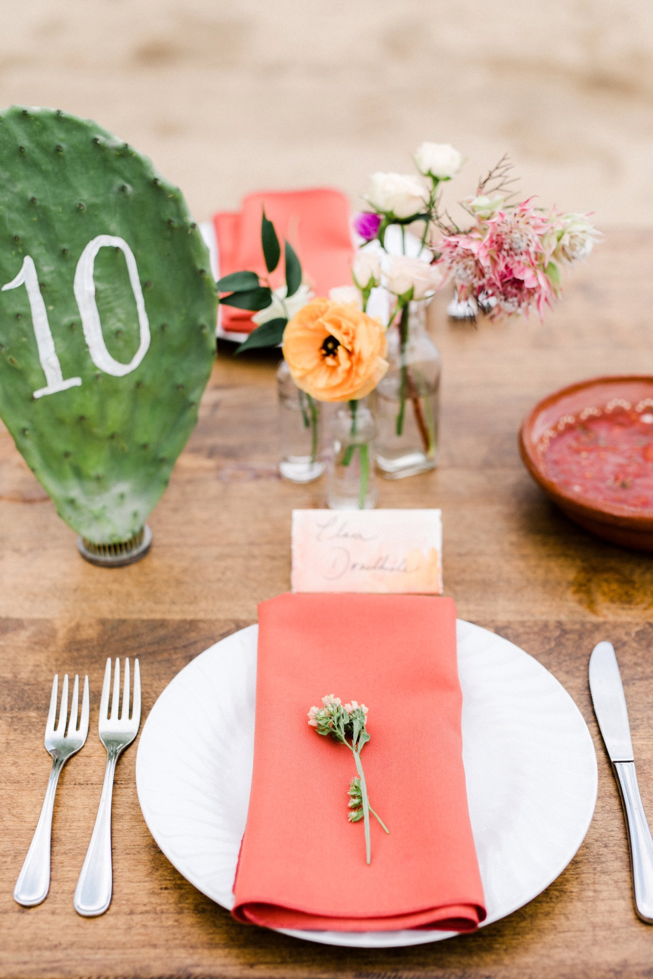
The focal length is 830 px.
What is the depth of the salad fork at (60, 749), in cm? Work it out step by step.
Edge pixels: (76, 676), (32, 905)
Real size ≈ 18.3 cm
Size in the image = √((76 − 32)² + (905 − 676)²) = 233 px
Depth = focal length × real size ÷ size in the image = 830 × 18.3 ÷ 233 = 65.2 cm
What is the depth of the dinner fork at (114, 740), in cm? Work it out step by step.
Edge pixels: (127, 658), (91, 916)
Real size ≈ 20.0 cm
Size in the image = √((127 − 91)² + (916 − 658)²) = 260 px
Depth = focal length × real size ÷ size in the image = 830 × 20.0 ÷ 260 = 63.8 cm
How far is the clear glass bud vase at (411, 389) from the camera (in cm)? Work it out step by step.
Edge pixels: (412, 301), (406, 477)
Real size ≈ 21.2 cm
Size in the image = √((412 − 406)² + (477 − 301)²) = 176 px
Depth = focal length × real size ÷ size in the image = 830 × 21.2 ÷ 176 = 100.0 cm
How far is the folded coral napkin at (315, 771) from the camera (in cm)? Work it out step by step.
Edge pixels: (359, 593), (359, 930)
Real size ≈ 25.2 cm
Size in the image = 930 − 593 = 337 px
Depth = focal length × real size ÷ size in the image = 830 × 25.2 ÷ 337 = 62.1 cm
